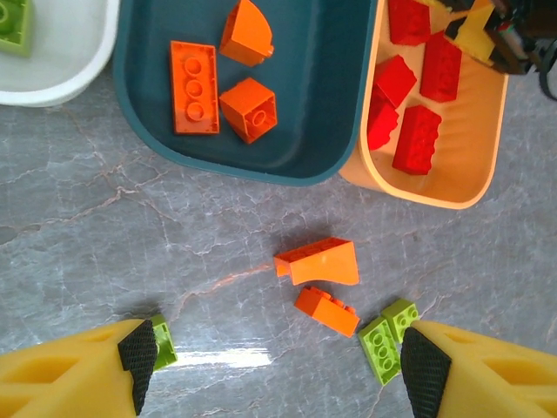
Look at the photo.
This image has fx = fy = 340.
**Question:** What is the distance between the camera and the red lego @ (419,135) (metres)? Number only.
**Answer:** 0.335

**Question:** Identify whether the green lego @ (376,337) is left or right of the gripper in the image.
**Answer:** right

**Question:** How far left or right of the fingertips is the red lego @ (419,135) (metres)?
**Answer:** right 0.137

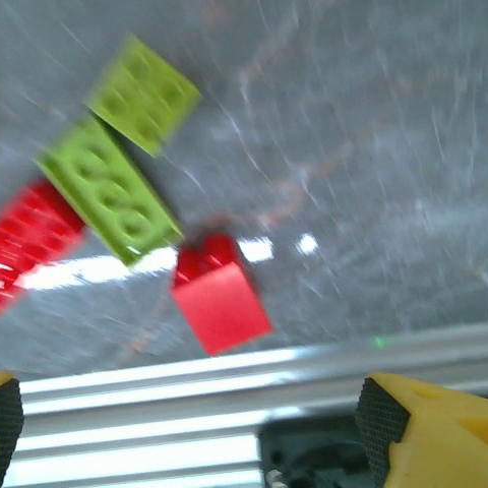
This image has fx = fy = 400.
**Question:** What is the distance between the camera and the green square brick @ (143,97) (metres)? Number only.
**Answer:** 0.152

**Question:** Identify whether the green square brick @ (143,97) is left or right of the gripper in the image.
**Answer:** left

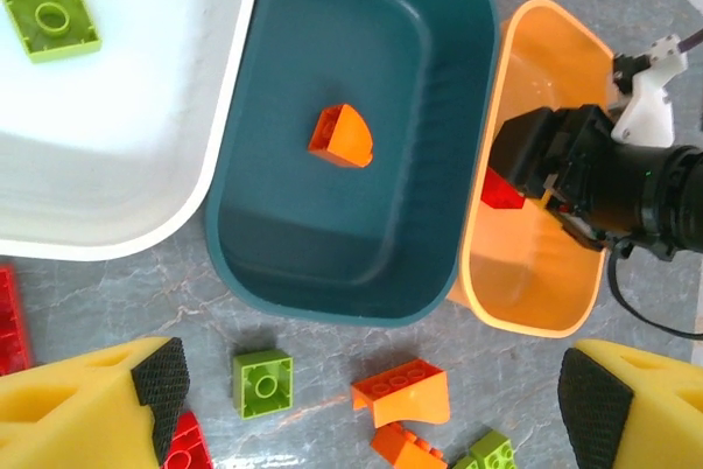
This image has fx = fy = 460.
**Question:** What is the distance between the camera and the lime green lego @ (50,16) (metres)? Number only.
**Answer:** 0.218

**Question:** Identify whether the orange block @ (410,392) is left or right of the gripper in the image.
**Answer:** right

